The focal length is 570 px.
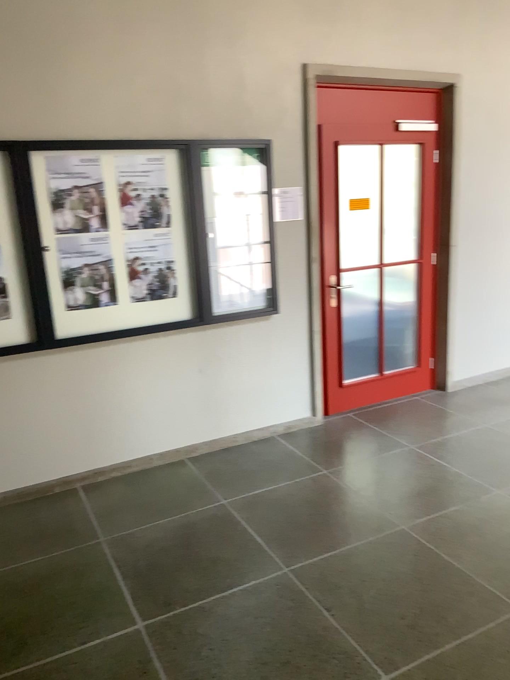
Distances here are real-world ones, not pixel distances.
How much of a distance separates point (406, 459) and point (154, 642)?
77.9 inches

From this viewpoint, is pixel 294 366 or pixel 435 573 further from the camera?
pixel 294 366

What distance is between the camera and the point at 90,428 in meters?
3.45

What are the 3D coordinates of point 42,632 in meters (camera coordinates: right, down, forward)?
(-0.83, 1.18, 2.24)

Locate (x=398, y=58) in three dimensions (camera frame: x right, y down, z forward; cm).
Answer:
(101, -191, 394)

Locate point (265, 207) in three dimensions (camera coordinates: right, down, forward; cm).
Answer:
(8, -82, 372)

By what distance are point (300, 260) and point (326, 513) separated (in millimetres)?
1730

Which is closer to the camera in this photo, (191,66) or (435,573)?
(435,573)

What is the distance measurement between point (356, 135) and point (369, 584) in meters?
2.93

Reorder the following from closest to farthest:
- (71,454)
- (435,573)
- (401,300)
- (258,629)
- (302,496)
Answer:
1. (258,629)
2. (435,573)
3. (302,496)
4. (71,454)
5. (401,300)

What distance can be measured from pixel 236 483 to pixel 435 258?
2.44m

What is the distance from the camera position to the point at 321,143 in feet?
12.7

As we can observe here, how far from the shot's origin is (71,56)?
3023 mm

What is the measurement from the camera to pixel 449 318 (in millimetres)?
4645

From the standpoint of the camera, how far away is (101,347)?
11.1 ft

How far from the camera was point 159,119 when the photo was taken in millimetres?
3299

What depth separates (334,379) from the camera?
168 inches

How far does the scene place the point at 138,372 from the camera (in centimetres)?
354

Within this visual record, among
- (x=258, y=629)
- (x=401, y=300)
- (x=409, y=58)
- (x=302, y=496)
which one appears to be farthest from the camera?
(x=401, y=300)

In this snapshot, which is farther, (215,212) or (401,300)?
(401,300)

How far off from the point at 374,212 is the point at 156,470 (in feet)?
7.86

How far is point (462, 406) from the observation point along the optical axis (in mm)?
4402

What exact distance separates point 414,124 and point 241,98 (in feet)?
4.76
